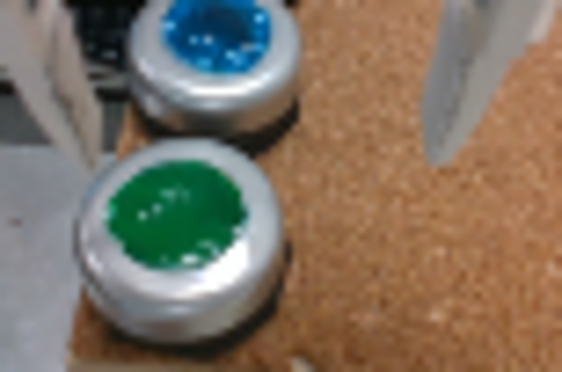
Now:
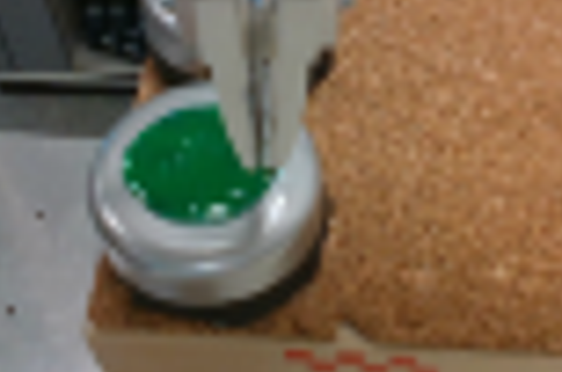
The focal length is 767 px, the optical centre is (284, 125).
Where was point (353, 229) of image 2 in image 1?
[310, 273]
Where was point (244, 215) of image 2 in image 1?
[213, 263]
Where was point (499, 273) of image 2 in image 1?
[436, 316]
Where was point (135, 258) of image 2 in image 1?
[113, 299]
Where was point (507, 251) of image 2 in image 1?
[444, 296]
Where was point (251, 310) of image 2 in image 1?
[216, 345]
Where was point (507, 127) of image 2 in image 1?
[451, 181]
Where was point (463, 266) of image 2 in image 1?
[405, 309]
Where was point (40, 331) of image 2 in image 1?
[13, 339]
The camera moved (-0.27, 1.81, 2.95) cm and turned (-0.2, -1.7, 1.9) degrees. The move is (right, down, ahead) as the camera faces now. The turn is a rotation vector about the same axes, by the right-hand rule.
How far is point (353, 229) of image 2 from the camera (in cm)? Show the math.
Match in image 1: (310, 273)
Lens distortion: small
Corrected for the turn = (310, 273) rotated by (0.2, 1.7, -1.9) degrees = (338, 269)
Parallax in y = 269 - 229 = 40 px
Pixels from centre = 269 - 125 = 144 px
Depth = (focal length × move down - pixels from centre × move ahead) / parallax = (767 × 1.81 - 144 × 2.95) / 40 = (1388.27 - 424.8) / 40 = 963.47 / 40 = 24.1 cm
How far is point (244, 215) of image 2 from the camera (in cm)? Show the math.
Match in image 1: (213, 263)
Lens distortion: small
Corrected for the turn = (213, 263) rotated by (0.2, 1.7, -1.9) degrees = (240, 262)
Parallax in y = 262 - 215 = 47 px
Pixels from centre = 262 - 125 = 137 px
Depth = (focal length × move down - pixels from centre × move ahead) / parallax = (767 × 1.81 - 137 × 2.95) / 47 = (1388.27 - 404.15) / 47 = 984.12 / 47 = 20.9 cm
